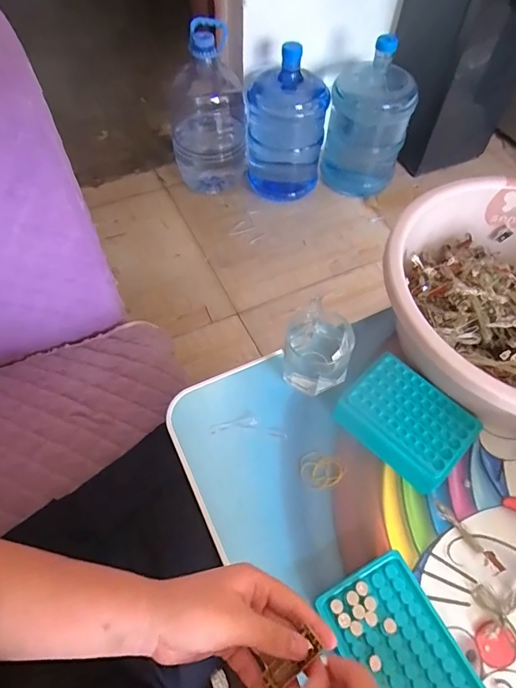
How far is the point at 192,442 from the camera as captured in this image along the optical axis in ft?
1.628

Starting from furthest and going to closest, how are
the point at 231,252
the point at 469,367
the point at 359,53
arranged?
the point at 359,53 > the point at 231,252 > the point at 469,367

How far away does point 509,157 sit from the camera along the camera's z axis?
1663mm

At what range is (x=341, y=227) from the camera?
1.456 metres

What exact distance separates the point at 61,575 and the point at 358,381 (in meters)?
0.336

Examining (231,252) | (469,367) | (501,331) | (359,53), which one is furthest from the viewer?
(359,53)

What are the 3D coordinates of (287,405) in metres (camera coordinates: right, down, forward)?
(0.035, 0.073, 0.522)

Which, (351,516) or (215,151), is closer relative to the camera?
(351,516)

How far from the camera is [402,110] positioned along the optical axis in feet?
4.284

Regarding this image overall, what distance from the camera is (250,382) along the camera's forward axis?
53.6 centimetres

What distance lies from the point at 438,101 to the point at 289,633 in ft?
5.237

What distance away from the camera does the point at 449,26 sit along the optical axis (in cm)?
126.4

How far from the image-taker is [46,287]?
1.975ft

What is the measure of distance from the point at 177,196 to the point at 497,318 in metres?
1.297

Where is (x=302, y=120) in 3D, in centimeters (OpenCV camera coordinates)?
(12.4, -62.7, 123.7)

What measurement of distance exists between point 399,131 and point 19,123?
1193mm

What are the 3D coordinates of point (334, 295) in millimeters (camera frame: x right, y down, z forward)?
(223, -141, 1284)

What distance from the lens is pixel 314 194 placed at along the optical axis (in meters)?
1.554

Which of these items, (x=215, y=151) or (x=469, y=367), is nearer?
(x=469, y=367)

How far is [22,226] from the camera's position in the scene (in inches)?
21.54

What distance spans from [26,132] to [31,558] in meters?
0.429

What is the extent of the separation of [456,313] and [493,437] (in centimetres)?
14.8

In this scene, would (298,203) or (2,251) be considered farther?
(298,203)
